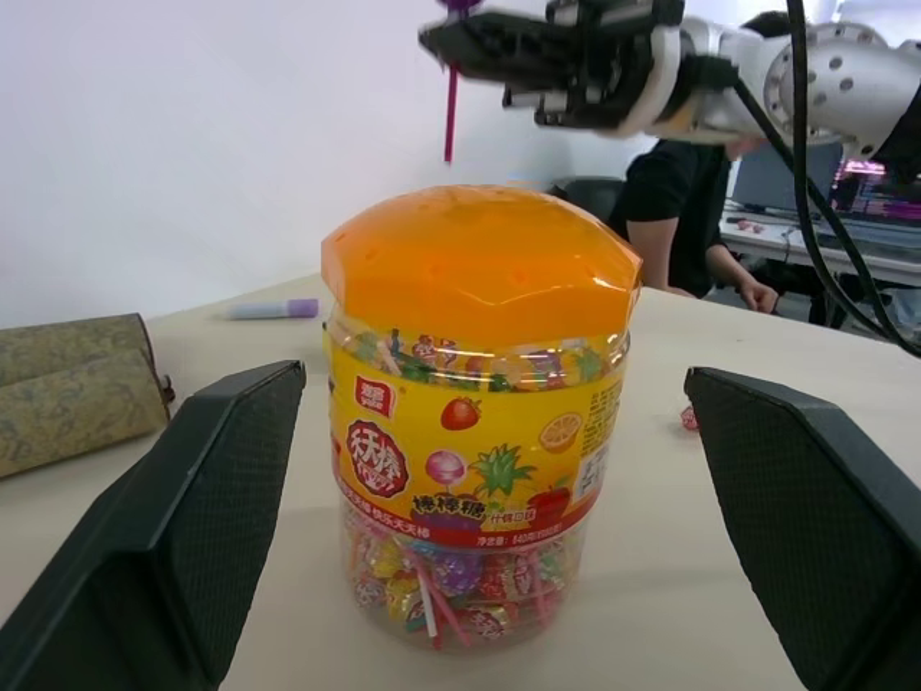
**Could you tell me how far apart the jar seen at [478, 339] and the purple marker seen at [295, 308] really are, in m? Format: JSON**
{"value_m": 0.456}

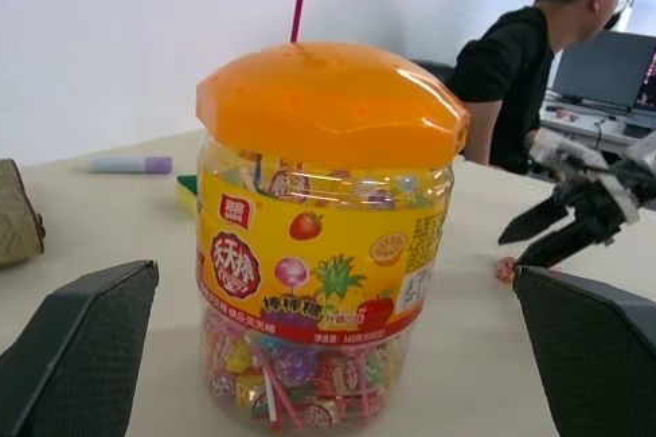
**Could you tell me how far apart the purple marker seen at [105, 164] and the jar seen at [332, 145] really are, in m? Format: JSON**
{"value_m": 0.472}

